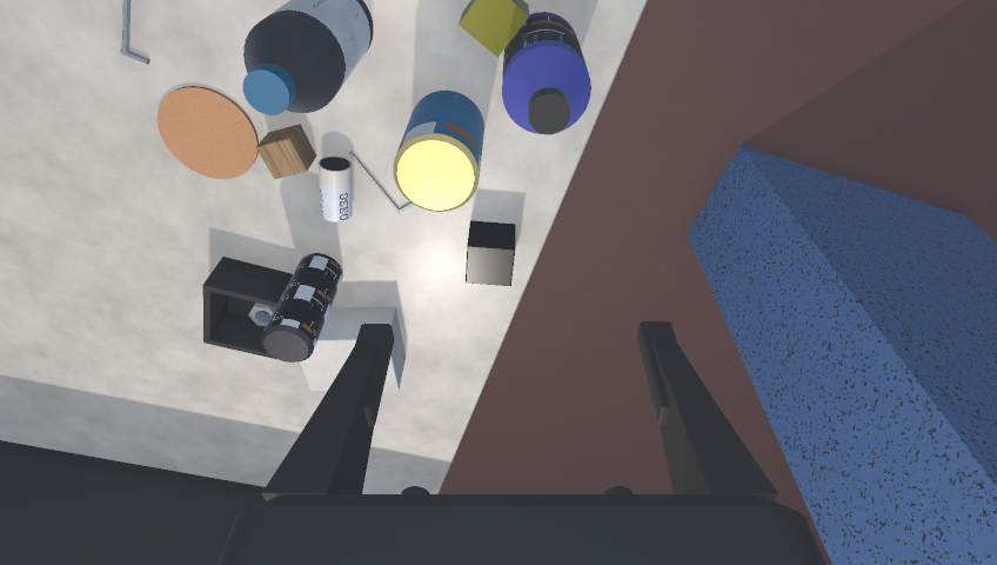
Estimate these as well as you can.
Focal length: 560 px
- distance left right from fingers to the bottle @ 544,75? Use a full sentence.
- The horizontal offset in the image from the tool tip to the bottle @ 544,75 is 2.5 cm right.
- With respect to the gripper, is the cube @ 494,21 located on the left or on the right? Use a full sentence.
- Relative to the gripper, the cube @ 494,21 is on the left.
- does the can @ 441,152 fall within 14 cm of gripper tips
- no
